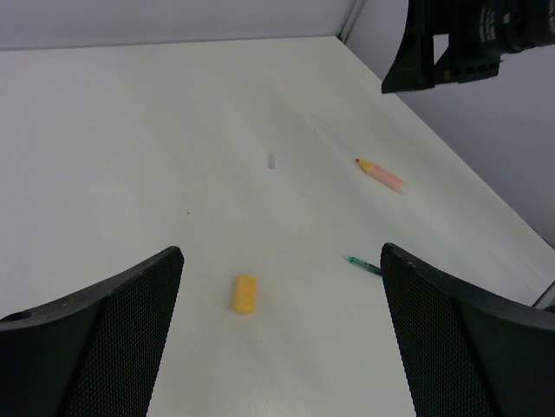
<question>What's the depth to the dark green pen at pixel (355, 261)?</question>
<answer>17.8 inches.</answer>
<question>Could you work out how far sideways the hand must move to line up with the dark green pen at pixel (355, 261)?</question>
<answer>3.9 inches to the right.</answer>
